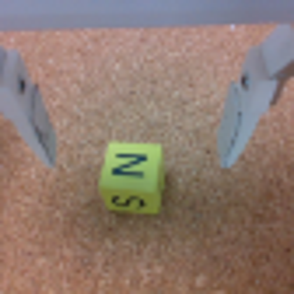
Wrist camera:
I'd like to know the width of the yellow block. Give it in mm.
Approx. 36 mm
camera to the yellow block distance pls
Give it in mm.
Approx. 222 mm
